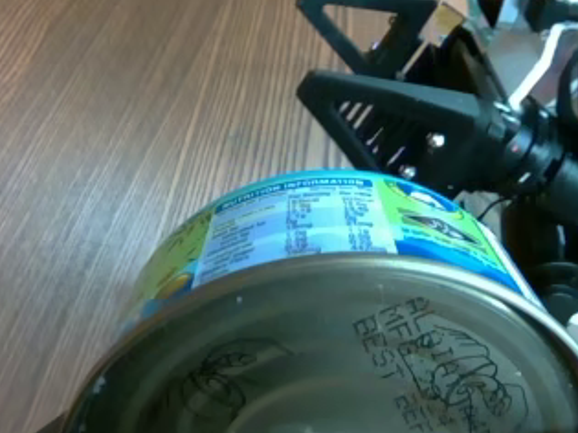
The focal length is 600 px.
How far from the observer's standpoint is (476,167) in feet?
0.908

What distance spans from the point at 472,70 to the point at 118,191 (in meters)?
0.249

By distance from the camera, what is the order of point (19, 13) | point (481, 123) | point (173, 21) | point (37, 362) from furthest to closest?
1. point (173, 21)
2. point (19, 13)
3. point (37, 362)
4. point (481, 123)

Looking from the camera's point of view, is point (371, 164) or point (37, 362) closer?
point (371, 164)

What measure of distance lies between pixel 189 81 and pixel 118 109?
76mm

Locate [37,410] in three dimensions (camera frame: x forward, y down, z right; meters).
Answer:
(0.324, 0.102, -0.131)

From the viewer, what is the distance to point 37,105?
0.419m

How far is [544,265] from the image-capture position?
14.60 inches

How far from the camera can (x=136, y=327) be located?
0.071 m

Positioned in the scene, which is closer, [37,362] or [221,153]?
[37,362]

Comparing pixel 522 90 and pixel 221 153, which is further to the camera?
pixel 221 153

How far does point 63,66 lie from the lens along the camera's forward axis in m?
0.447

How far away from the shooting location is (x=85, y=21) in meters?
0.480

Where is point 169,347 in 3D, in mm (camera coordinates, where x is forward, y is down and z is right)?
(72, 16, -14)

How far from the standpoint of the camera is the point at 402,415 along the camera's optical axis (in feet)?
0.248

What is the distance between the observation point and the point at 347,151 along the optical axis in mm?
275

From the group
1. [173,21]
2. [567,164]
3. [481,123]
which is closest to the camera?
[481,123]

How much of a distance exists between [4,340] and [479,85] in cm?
28.2

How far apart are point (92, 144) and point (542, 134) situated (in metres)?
0.295

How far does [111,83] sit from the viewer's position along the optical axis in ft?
1.510

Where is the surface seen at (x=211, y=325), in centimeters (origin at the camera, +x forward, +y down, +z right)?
(7.1, 1.3, -0.9)

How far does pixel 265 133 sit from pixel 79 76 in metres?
0.152

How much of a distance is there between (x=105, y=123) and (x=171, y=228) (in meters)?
0.091
